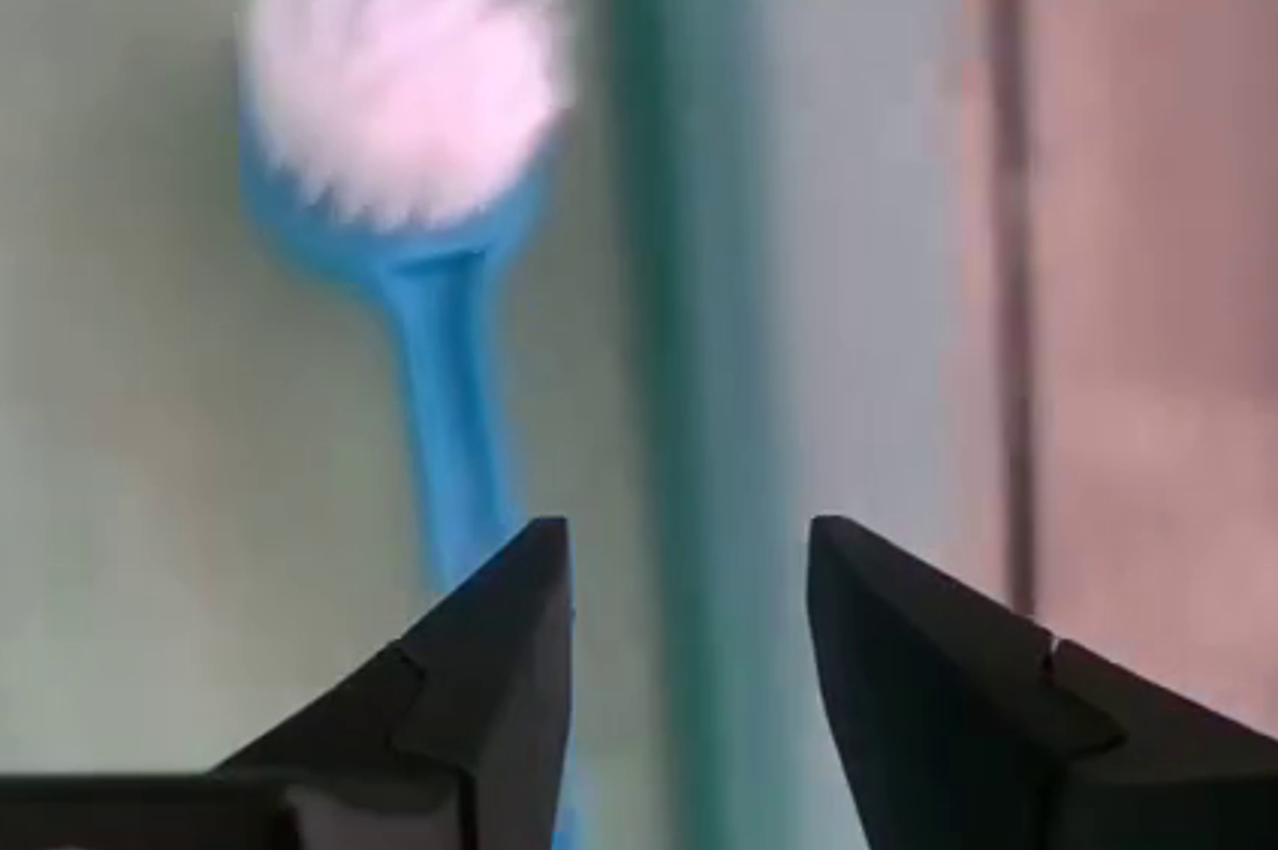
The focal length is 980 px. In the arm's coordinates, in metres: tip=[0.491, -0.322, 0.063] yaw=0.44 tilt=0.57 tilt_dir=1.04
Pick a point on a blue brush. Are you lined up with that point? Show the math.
Blue brush: pixel (417, 230)
Spot straight below the gripper: (516, 499)
Error right in the image ≈ -0.025 m
Error up in the image ≈ 0.039 m
Image right, in the arm's axes = (cos(yaw), sin(yaw)) = (cos(0.44), sin(0.44)) = (0.905, 0.426)
Image up, in the arm's axes = (-sin(yaw), cos(yaw)) = (-0.426, 0.905)
Move = error right · image right + error up · image up = -0.025 · (0.905, 0.426) + 0.039 · (-0.426, 0.905) = (-0.039, 0.025) m
New position = tip + move = (0.491, -0.322) + (-0.039, 0.025) = (0.452, -0.297) m
Distance to move = √((-0.039)² + 0.025²) = 0.046 m
Lined up (within 0.02 m)? 0.046 ≥ 0.02, so no
